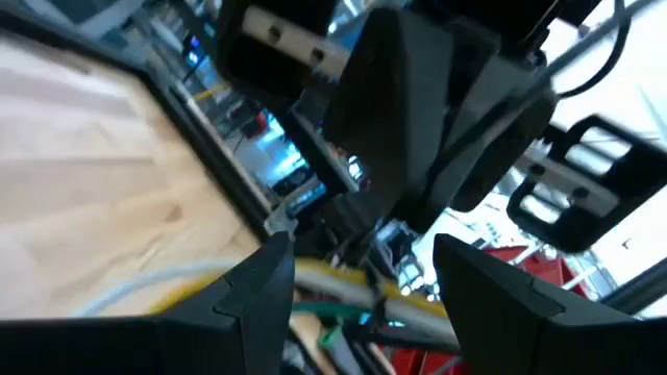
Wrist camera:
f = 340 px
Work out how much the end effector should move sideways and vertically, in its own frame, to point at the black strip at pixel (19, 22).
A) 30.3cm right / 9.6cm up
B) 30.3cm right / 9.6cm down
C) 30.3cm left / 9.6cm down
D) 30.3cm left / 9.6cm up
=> D) 30.3cm left / 9.6cm up
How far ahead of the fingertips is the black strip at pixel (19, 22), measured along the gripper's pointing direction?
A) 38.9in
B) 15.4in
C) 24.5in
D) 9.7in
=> D) 9.7in
